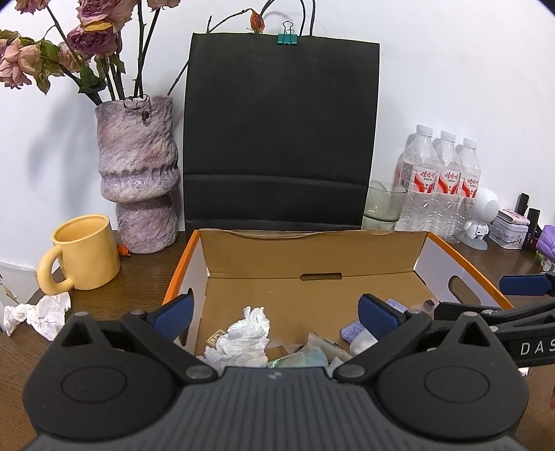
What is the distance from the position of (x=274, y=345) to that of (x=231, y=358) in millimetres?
73

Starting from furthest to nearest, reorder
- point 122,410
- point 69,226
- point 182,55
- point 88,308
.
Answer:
point 182,55
point 69,226
point 88,308
point 122,410

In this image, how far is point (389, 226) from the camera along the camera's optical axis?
0.415m

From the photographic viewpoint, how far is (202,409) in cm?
4.4

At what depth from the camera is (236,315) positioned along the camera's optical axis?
10.84 inches

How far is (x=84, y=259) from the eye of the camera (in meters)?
0.265

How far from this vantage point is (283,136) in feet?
1.037

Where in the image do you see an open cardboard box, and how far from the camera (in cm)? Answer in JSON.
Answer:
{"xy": [312, 257], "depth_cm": 33.0}

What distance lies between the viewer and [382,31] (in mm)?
332

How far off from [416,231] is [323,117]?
20.4 centimetres

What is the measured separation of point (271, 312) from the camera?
0.284 meters

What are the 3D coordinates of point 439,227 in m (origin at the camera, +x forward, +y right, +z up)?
(0.454, 0.333, 0.011)

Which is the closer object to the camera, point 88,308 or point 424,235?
point 88,308

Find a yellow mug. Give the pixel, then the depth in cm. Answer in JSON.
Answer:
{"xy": [81, 257], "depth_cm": 26.1}

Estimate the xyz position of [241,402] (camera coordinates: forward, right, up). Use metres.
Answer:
(0.048, -0.008, -0.037)

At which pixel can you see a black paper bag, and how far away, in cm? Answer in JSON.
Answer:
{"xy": [277, 139], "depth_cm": 31.7}

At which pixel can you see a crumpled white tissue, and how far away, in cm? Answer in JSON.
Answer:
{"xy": [242, 340], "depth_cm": 18.8}

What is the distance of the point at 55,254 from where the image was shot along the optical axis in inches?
9.30

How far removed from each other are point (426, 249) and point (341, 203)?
14.7 centimetres

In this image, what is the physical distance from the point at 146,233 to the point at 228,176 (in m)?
0.159
